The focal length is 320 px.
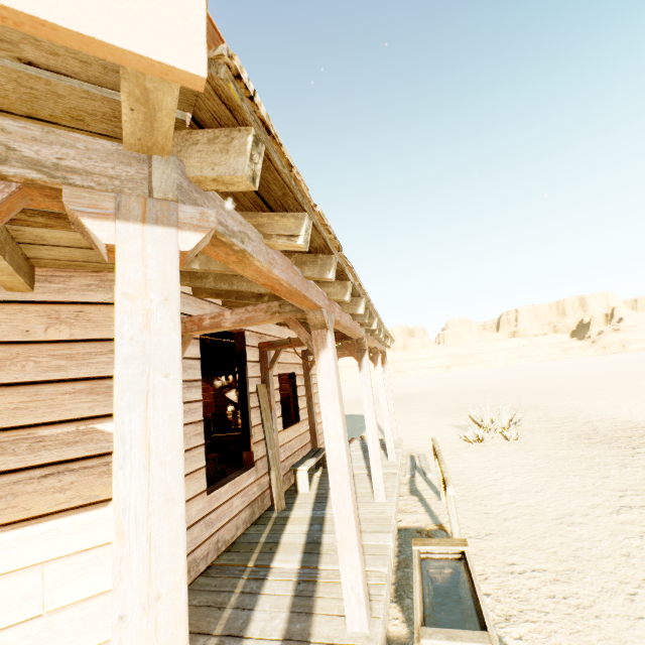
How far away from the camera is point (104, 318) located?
7.66 ft

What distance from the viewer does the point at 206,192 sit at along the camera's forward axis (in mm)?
1262

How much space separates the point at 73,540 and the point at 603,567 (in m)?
5.17

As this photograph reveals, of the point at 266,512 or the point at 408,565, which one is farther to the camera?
the point at 266,512

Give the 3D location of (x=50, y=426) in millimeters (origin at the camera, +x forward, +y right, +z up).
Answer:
(2068, -1742, -669)

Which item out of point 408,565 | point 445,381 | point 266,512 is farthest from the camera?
point 445,381

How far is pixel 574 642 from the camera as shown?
2738 mm

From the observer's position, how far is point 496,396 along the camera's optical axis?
70.9 feet

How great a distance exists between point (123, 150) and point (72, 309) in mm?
1713

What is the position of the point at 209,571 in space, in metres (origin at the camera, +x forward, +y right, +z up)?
(3.68, -1.29, -2.85)

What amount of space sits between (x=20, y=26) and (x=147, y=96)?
0.28 m

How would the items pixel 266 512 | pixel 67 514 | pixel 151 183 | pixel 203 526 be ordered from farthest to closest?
1. pixel 266 512
2. pixel 203 526
3. pixel 67 514
4. pixel 151 183

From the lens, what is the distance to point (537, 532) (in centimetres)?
450

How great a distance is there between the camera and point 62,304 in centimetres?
223

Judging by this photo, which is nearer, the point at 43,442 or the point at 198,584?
the point at 43,442

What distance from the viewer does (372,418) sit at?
527cm

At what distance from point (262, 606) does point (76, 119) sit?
3839mm

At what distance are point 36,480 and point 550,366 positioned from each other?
2954 inches

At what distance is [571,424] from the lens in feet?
35.5

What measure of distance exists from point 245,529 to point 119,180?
502cm

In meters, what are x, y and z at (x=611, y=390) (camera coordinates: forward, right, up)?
(18.09, 16.20, -3.82)

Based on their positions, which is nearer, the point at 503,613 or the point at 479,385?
the point at 503,613

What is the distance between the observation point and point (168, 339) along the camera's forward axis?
982 mm
